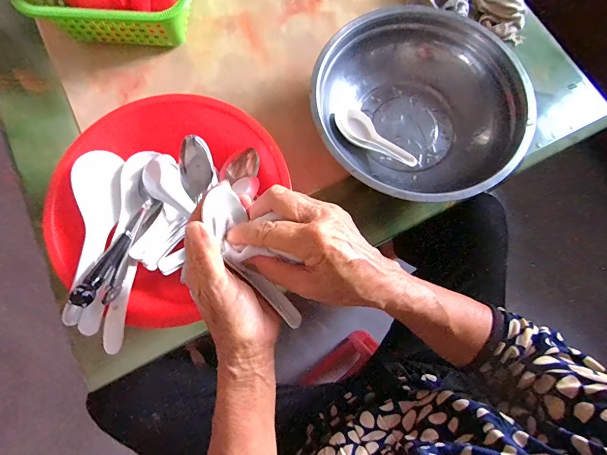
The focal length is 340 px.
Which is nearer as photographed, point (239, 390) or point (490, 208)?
point (239, 390)

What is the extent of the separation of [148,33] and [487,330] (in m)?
0.536

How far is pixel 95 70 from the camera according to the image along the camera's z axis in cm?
48.2

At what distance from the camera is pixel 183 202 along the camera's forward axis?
362mm

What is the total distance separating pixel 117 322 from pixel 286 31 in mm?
449

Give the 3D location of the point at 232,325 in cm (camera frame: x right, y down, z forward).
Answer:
(-5.0, 6.9, 23.7)

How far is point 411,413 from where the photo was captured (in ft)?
1.068

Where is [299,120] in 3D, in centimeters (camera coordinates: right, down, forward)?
(-0.5, -15.1, 47.6)

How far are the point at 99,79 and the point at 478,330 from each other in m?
0.566

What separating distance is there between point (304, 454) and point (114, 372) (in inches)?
9.60

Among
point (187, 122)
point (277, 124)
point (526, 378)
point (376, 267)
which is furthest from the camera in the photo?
point (277, 124)

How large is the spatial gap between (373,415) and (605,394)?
0.628 feet

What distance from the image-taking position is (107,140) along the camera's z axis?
386 mm

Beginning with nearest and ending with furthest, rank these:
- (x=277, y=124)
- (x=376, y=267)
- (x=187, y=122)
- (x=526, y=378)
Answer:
(x=376, y=267) → (x=526, y=378) → (x=187, y=122) → (x=277, y=124)

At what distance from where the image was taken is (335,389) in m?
0.447

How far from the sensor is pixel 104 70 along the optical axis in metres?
0.483

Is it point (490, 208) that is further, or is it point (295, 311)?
point (490, 208)

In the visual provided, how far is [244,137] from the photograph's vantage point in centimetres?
38.7

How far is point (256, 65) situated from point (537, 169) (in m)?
0.430

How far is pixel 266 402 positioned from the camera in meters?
0.278

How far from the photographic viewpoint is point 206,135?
0.397 m

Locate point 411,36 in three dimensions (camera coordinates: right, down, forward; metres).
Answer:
(0.142, -0.253, 0.447)
